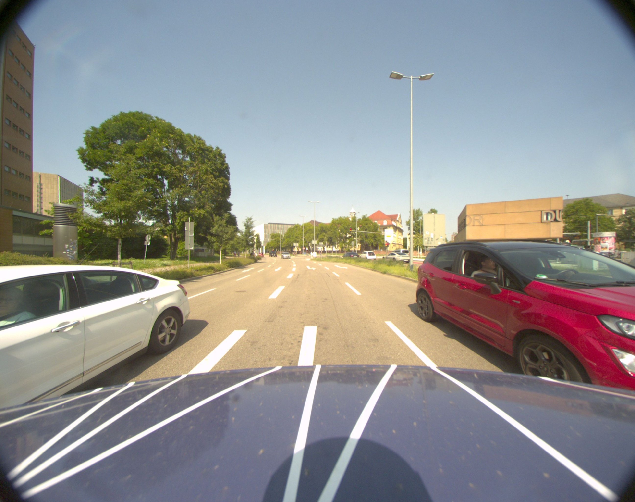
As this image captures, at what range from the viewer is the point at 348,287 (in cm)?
1001

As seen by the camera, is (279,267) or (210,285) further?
(279,267)

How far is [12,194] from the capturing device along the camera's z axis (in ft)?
114

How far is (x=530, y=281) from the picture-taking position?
11.1 feet

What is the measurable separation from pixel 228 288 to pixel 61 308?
8745 millimetres

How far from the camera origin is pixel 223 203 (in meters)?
29.8

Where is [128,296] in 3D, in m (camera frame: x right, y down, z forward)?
(-2.61, 0.59, 3.06)

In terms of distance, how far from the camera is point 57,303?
7.47 feet

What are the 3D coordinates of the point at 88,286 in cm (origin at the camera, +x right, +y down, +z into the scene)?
(-276, 39, 268)

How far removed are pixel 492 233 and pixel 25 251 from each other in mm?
48294

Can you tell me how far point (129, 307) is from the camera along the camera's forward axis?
3.00 meters

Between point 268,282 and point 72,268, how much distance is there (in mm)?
11217

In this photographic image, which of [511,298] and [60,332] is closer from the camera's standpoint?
[60,332]

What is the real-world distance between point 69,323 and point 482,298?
478 centimetres

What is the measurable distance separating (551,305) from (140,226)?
14.0 meters

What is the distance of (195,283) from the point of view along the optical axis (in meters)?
13.0

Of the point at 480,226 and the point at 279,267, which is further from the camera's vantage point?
the point at 480,226

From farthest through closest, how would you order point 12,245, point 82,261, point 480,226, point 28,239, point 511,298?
point 480,226 → point 28,239 → point 12,245 → point 82,261 → point 511,298

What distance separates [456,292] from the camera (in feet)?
11.5

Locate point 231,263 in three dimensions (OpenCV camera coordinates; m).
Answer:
(-9.18, 1.03, 23.56)

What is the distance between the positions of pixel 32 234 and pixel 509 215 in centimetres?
5036

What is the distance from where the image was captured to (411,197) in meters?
13.4

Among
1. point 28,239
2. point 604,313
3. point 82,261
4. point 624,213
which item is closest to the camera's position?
point 604,313
